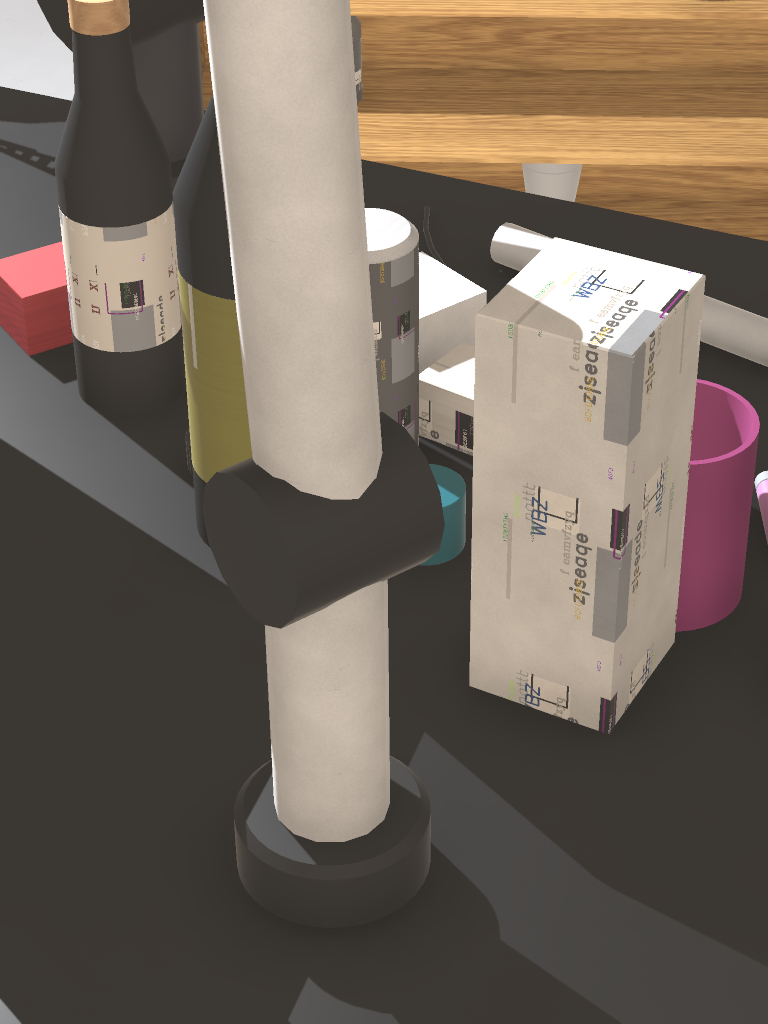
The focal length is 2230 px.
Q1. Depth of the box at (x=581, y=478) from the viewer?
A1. 0.925 m

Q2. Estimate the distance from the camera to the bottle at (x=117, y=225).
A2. 1.145 m

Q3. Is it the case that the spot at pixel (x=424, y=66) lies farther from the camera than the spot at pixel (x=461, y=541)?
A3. Yes

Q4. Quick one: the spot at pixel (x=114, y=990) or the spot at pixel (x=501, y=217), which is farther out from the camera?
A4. The spot at pixel (x=501, y=217)

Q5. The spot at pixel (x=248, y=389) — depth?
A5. 0.788 m

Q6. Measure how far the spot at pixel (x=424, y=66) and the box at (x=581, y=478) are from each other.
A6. 2.065 m

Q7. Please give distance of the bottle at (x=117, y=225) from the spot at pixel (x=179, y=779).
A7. 0.318 m

